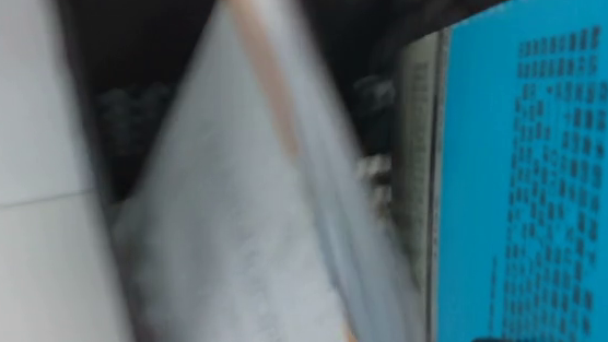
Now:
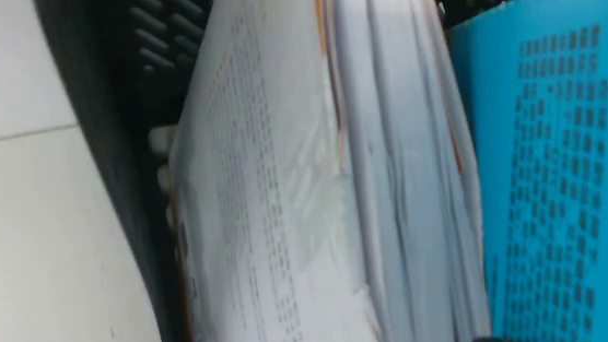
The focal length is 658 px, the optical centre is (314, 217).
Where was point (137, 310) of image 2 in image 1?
out of view
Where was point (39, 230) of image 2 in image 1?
[1, 297]
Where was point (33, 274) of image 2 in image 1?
out of view
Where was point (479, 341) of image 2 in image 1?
on the gripper
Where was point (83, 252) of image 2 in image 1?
[40, 316]
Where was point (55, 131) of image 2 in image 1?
[16, 213]
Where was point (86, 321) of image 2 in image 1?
out of view
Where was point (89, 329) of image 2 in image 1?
out of view
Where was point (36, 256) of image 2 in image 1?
out of view
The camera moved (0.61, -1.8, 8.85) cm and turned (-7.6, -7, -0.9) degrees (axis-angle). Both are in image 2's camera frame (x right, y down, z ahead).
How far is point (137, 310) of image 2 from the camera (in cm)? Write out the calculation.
Same point in image 1: out of view, so can't triangulate
Estimated depth ~ 40.0 cm
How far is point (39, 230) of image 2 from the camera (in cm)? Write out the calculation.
Same point in image 1: (1, 297)
Lens distortion: small
Corrected for the turn = (1, 297) rotated by (7.6, 7, 0.9) degrees = (96, 203)
Parallax in x = 96 - 39 = 57 px
Pixels from centre = 96 - 314 = -218 px
Depth = (focal length * move right - pixels from centre * move ahead) / parallax = (658 * 0.61 - (-218) * 8.85) / 57 = (401.38 - (-1929.3)) / 57 = 2330.68 / 57 = 40.9 cm
